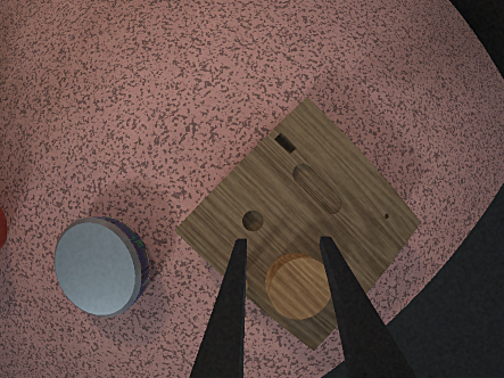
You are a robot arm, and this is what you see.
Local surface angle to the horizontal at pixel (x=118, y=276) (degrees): 0
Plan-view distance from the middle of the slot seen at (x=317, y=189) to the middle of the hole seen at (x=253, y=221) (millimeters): 52
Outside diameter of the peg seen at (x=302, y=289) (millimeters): 43
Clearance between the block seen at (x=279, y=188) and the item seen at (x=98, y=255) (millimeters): 40
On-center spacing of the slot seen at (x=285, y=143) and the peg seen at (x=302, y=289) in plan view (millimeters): 99
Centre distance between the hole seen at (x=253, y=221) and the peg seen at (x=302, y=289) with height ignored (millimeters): 53
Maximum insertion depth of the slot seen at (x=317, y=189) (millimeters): 4
